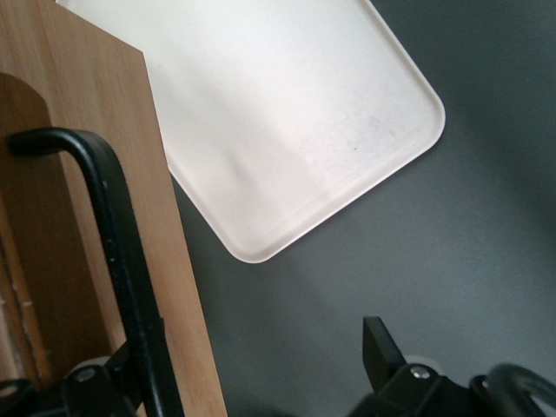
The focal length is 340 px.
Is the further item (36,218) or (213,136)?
(213,136)

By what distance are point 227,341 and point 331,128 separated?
0.285 m

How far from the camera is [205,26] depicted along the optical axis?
0.353 metres

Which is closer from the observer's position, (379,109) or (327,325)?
(379,109)

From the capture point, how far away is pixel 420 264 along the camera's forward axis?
0.356 meters

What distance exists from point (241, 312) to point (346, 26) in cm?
33.4

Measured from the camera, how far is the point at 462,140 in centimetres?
32.8

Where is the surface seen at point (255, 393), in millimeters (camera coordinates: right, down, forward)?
(-33, 234, 419)

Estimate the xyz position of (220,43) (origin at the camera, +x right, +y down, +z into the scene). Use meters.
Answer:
(-0.066, -0.176, 0.353)

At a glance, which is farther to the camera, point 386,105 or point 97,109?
point 386,105

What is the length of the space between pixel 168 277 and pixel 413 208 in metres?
0.257

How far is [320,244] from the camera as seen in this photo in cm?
37.3

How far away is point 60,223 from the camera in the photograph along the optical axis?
12.5 cm

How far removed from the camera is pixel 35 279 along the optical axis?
11.2cm

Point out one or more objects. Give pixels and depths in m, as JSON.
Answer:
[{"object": "black handle", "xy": [122, 261], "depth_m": 0.103}]

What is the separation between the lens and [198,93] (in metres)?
0.366

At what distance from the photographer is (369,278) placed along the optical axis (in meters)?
0.369

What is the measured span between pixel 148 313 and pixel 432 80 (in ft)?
1.076
